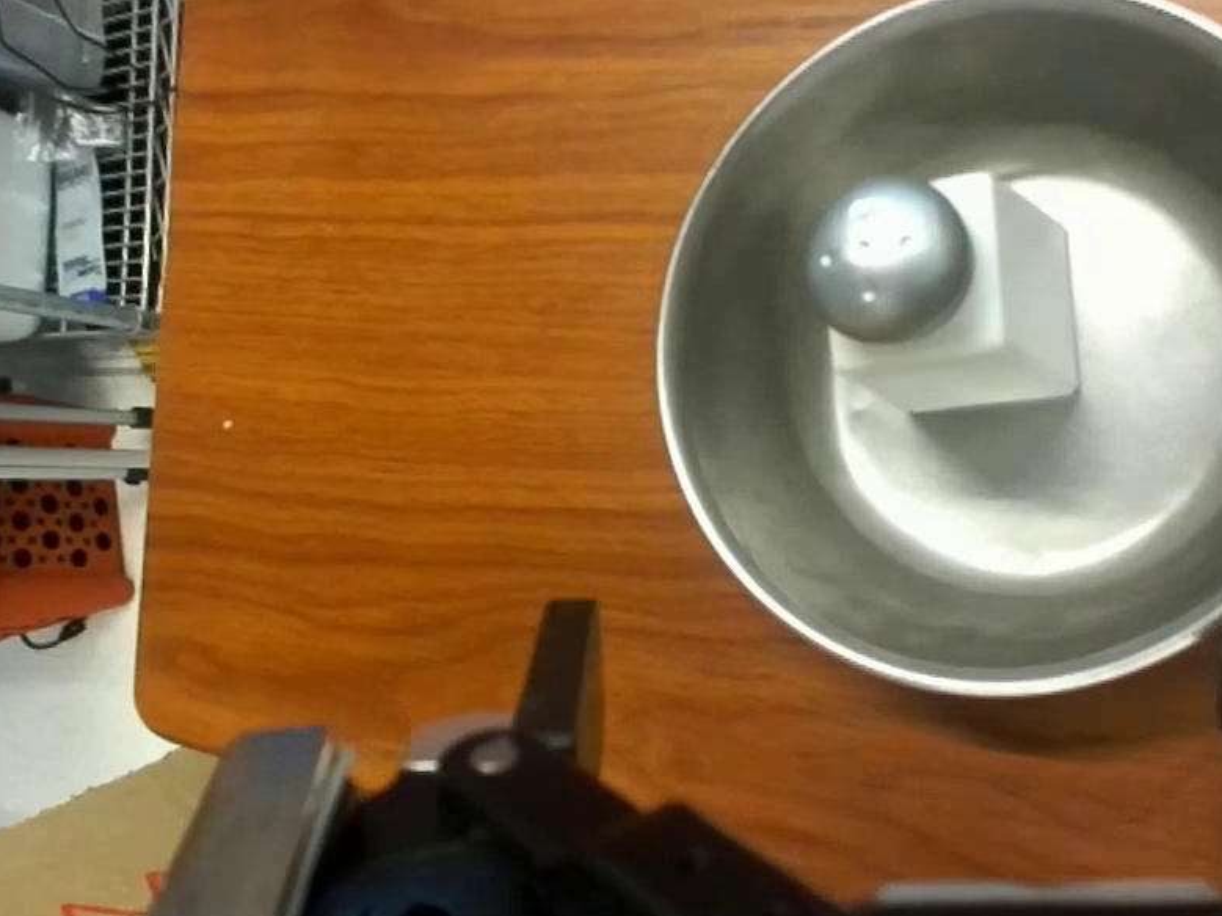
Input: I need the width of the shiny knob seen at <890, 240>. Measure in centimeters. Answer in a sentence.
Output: That'd be about 2.5 cm.
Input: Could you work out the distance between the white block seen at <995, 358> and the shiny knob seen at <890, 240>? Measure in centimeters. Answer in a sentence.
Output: It comes to 3.1 cm.
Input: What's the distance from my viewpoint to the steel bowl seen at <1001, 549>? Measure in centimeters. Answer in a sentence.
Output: I'd say 24.0 cm.
